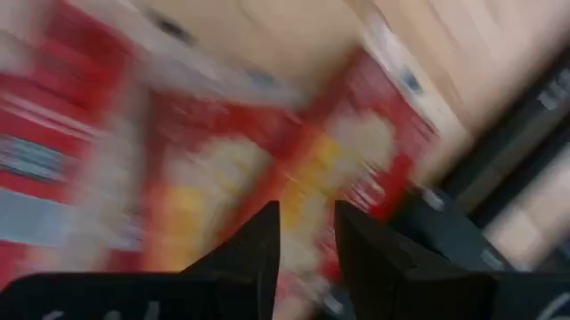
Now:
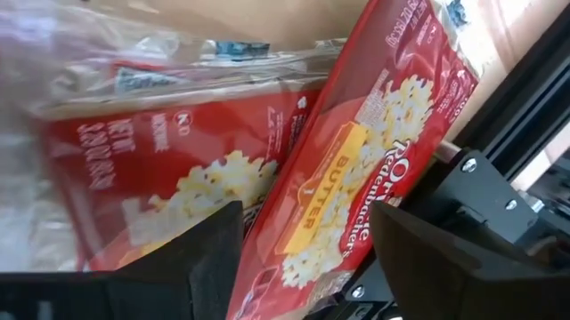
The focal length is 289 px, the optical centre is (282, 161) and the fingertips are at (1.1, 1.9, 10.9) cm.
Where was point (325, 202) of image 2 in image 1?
[306, 195]
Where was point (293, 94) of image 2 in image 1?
[286, 111]
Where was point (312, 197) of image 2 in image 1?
[295, 187]
